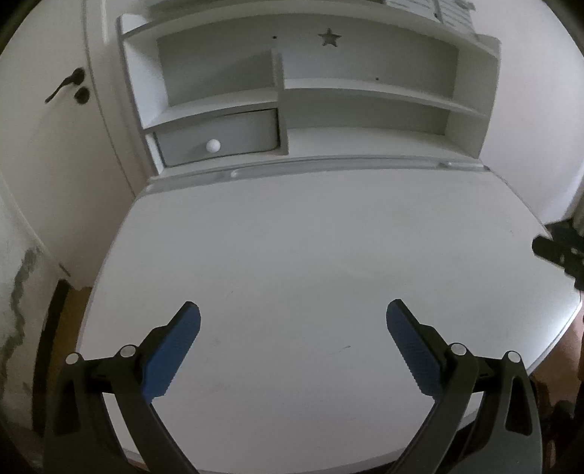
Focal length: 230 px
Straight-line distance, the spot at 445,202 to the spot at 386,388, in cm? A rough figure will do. 31
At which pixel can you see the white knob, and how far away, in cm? 213,146, 38cm
